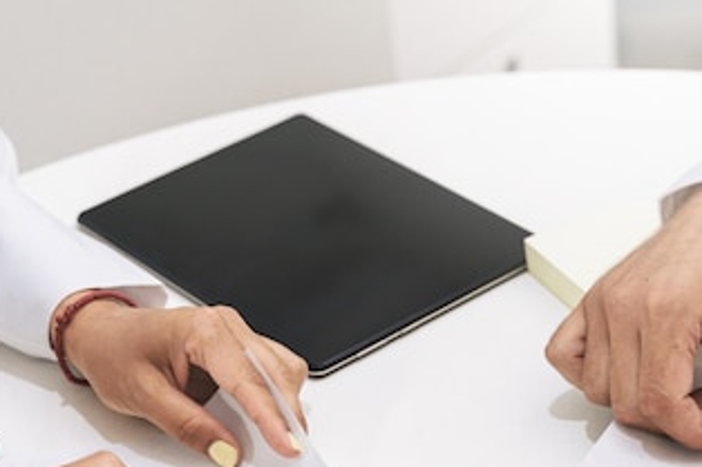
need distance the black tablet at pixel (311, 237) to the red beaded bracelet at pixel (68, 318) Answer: approx. 0.6 feet
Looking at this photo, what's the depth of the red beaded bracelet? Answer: approx. 3.8 feet
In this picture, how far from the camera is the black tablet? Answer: approx. 4.1 feet
